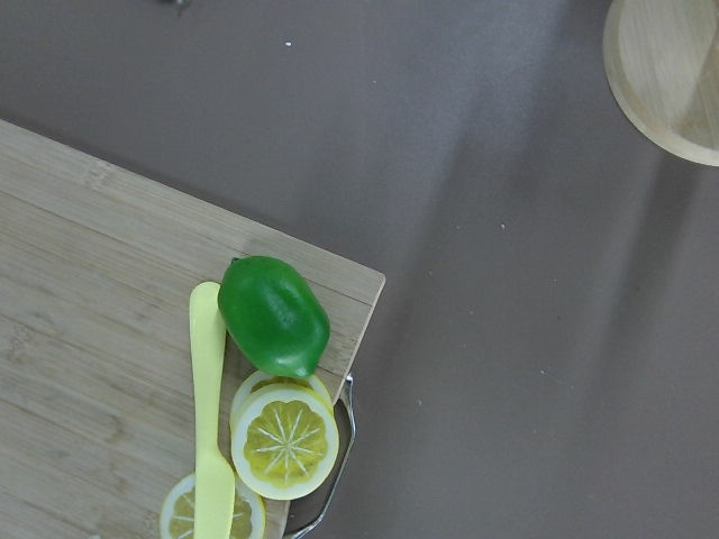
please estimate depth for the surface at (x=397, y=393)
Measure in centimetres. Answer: 31 cm
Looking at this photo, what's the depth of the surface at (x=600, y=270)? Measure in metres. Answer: 0.32 m
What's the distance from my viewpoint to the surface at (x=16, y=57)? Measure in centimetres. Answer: 34 cm
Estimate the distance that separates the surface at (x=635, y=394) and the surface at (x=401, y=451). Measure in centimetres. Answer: 14 cm
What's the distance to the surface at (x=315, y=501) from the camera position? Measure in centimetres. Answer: 31 cm
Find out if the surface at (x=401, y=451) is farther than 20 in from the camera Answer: no
